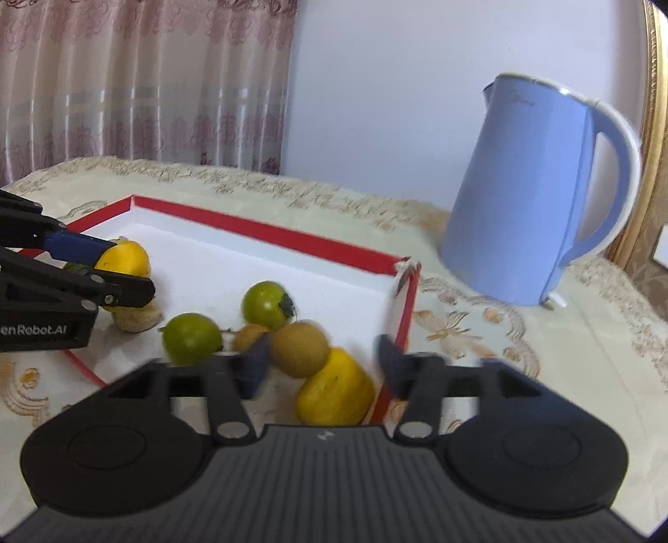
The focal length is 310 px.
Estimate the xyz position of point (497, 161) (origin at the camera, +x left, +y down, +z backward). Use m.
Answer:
(-0.170, -0.104, -0.261)

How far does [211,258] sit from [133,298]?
0.419 ft

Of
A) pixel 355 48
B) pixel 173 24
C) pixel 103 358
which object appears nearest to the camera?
pixel 103 358

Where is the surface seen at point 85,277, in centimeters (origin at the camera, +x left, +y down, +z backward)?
(11.0, 0.5, -11.3)

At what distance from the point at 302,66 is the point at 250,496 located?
51.93 inches

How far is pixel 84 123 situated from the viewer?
66.6 centimetres

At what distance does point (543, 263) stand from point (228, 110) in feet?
3.797

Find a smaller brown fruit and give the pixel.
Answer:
(246,337)

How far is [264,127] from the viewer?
1207 millimetres

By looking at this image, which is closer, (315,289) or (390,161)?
(315,289)

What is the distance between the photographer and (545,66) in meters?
0.545

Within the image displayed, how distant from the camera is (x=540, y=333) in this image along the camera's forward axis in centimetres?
24.2

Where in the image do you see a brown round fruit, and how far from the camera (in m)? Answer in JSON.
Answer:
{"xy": [299, 349], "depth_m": 0.129}

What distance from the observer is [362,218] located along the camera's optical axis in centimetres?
41.7

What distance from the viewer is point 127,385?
2.68 inches

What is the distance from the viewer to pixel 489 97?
0.284 metres

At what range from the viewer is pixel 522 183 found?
0.804ft

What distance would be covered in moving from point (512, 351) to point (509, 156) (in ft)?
0.589

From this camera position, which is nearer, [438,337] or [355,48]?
[438,337]
